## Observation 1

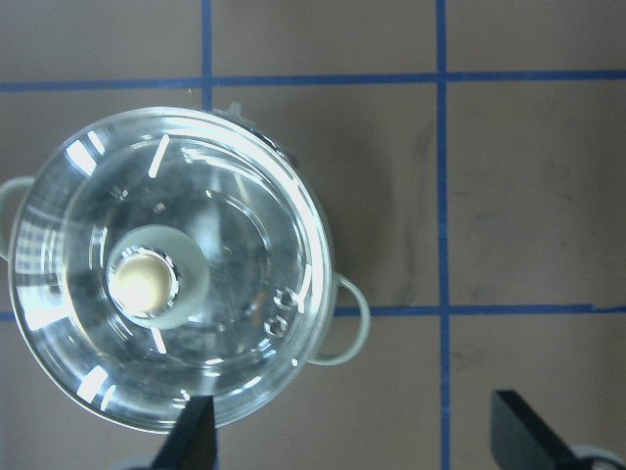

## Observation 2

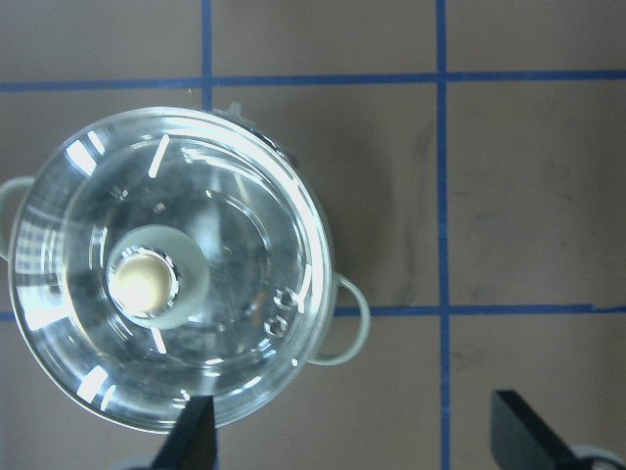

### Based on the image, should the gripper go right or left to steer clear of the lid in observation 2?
Right

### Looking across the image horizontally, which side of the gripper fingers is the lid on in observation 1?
Left

